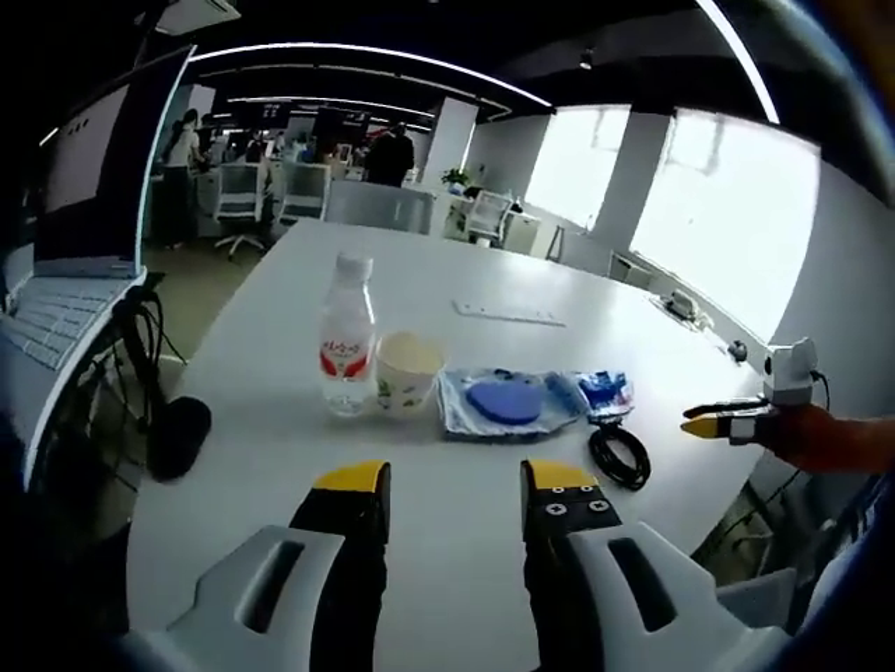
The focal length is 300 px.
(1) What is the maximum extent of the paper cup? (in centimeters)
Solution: 8.9 centimetres
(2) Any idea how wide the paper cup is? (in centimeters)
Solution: 6.1 centimetres
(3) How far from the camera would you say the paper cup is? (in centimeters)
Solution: 30.5 centimetres
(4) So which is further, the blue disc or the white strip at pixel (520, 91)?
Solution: the white strip
